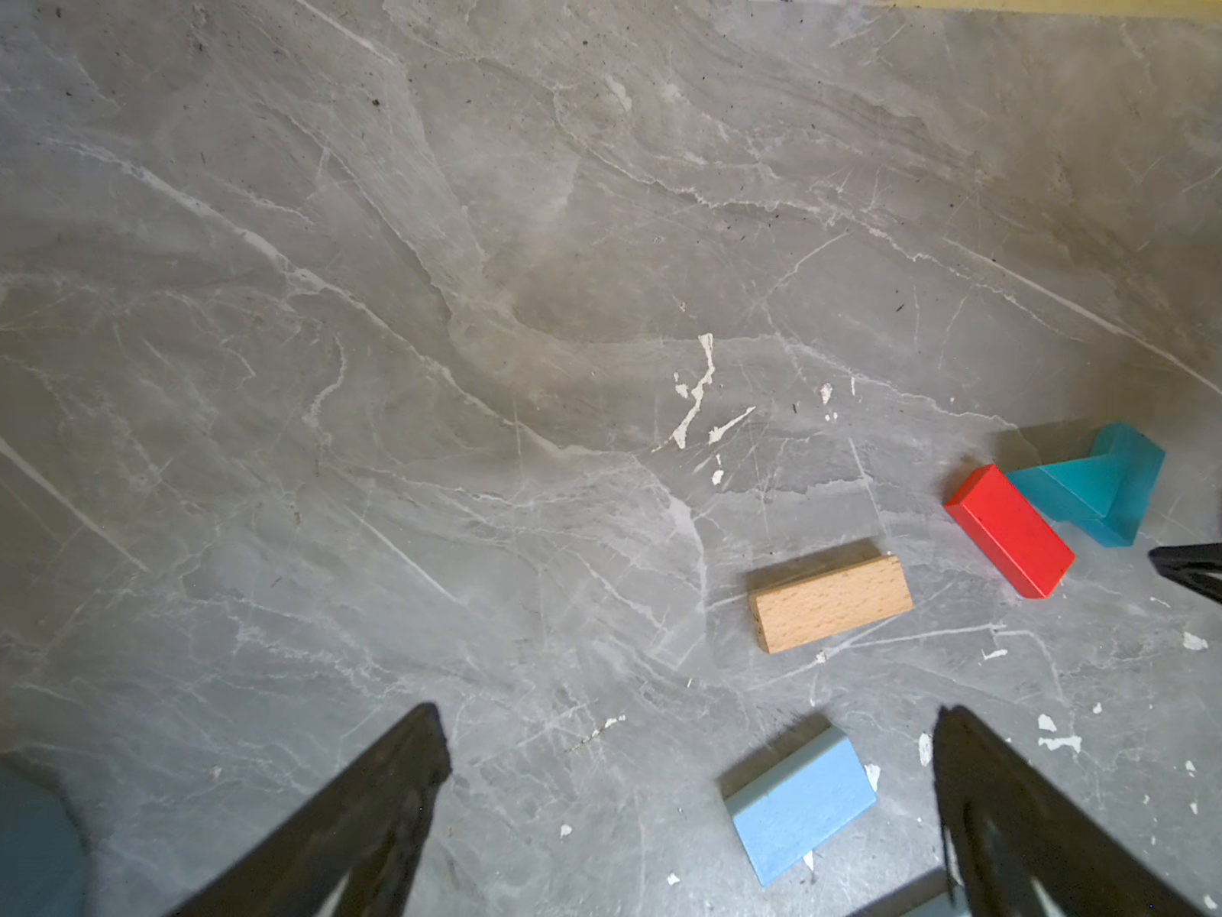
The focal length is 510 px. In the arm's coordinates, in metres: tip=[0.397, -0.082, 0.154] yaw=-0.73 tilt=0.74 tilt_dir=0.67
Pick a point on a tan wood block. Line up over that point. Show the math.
Tan wood block: pixel (803, 613)
Where the gripper would land: (631, 652)
Gap right in the image: about 0.077 m
Gap up in the image: about 0.016 m
Image right, in the arm's axes = (cos(yaw), sin(yaw)) = (cos(-0.73), sin(-0.73)) = (0.745, -0.667)
Image up, in the arm's axes = (-sin(yaw), cos(yaw)) = (0.667, 0.745)
Move = gap right * image right + gap up * image up = 0.077 * (0.745, -0.667) + 0.016 * (0.667, 0.745) = (0.068, -0.039) m
Target = tip + move = (0.397, -0.082) + (0.068, -0.039) = (0.465, -0.121) m
Distance to move = sqrt(0.068^2 + (-0.039)^2) = 0.078 m
Lined up before the move (within 0.02 m)? 0.078 >= 0.02, so no
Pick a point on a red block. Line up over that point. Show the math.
Red block: pixel (1016, 539)
Where the gripper would land: (631, 652)
Gap right in the image: about 0.190 m
Gap up in the image: about 0.048 m
Image right, in the arm's axes = (cos(yaw), sin(yaw)) = (cos(-0.73), sin(-0.73)) = (0.745, -0.667)
Image up, in the arm's axes = (-sin(yaw), cos(yaw)) = (0.667, 0.745)
Move = gap right * image right + gap up * image up = 0.190 * (0.745, -0.667) + 0.048 * (0.667, 0.745) = (0.174, -0.091) m
Target = tip + move = (0.397, -0.082) + (0.174, -0.091) = (0.571, -0.173) m
Distance to move = sqrt(0.174^2 + (-0.091)^2) = 0.196 m
Lined up before the move (within 0.02 m)? 0.196 >= 0.02, so no
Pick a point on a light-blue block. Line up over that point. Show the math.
Light-blue block: pixel (808, 797)
Where the gripper would land: (631, 652)
Gap right in the image: about 0.075 m
Gap up in the image: about -0.054 m
Image right, in the arm's axes = (cos(yaw), sin(yaw)) = (cos(-0.73), sin(-0.73)) = (0.745, -0.667)
Image up, in the arm's axes = (-sin(yaw), cos(yaw)) = (0.667, 0.745)
Move = gap right * image right + gap up * image up = 0.075 * (0.745, -0.667) + (-0.054) * (0.667, 0.745) = (0.020, -0.090) m
Target = tip + move = (0.397, -0.082) + (0.020, -0.090) = (0.417, -0.172) m
Distance to move = sqrt(0.020^2 + (-0.090)^2) = 0.092 m
Lined up before the move (within 0.02 m)? 0.092 >= 0.02, so no
